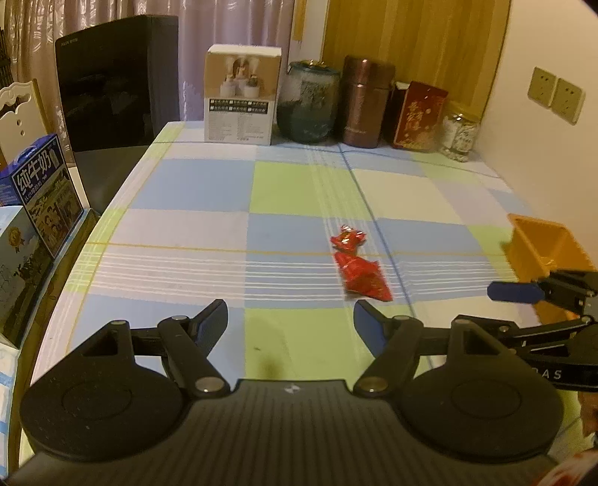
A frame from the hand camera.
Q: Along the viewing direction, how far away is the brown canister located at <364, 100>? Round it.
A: The depth is 51 centimetres.
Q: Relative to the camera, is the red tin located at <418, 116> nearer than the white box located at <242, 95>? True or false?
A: false
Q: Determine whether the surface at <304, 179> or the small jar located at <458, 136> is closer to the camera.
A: Pretty sure it's the surface at <304, 179>.
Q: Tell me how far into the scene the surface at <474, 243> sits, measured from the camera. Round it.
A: 37 centimetres from the camera.
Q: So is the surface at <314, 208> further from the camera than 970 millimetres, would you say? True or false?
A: false
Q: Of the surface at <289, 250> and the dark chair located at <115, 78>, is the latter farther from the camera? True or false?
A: true
